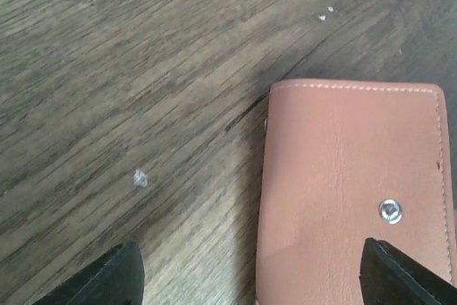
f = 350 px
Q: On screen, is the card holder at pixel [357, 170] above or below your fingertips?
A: above
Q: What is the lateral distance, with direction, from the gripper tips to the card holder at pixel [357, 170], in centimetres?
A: right: 4.1
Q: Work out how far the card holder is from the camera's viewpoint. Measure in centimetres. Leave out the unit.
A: 13.8
